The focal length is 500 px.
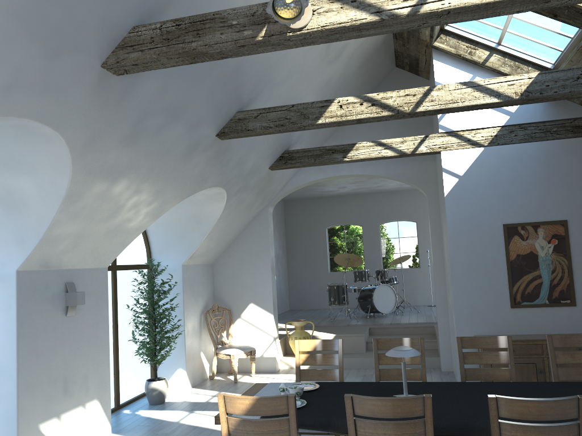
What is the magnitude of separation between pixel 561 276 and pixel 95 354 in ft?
17.9

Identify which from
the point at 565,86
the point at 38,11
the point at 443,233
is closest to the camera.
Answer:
the point at 38,11

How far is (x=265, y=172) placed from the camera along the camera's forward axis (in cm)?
715

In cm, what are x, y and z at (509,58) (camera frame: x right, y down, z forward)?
(276, -201, 636)

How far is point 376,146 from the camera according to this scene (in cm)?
680

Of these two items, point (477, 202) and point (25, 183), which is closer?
point (25, 183)

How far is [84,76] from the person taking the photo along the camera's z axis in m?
3.26

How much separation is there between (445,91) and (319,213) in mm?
8837

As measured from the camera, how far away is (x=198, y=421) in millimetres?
5768

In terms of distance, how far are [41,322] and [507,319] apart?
5.23 metres

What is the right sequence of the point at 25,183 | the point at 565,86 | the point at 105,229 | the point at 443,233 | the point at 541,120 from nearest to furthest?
the point at 25,183
the point at 565,86
the point at 105,229
the point at 541,120
the point at 443,233

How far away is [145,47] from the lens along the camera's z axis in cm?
323

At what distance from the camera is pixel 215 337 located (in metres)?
8.42

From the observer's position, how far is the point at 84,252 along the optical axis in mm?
4971

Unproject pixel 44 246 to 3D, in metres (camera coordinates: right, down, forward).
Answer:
(-2.14, 0.25, 4.36)

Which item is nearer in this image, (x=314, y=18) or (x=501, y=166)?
(x=314, y=18)

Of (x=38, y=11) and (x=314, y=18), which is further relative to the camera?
(x=314, y=18)

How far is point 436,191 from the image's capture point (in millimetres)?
7788

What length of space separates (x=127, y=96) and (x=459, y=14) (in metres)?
2.35

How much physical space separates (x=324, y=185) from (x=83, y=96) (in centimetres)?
823

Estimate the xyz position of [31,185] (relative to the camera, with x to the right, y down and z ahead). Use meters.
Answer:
(-2.08, -0.26, 4.04)

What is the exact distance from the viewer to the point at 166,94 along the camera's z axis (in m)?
4.06

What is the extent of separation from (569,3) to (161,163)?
138 inches
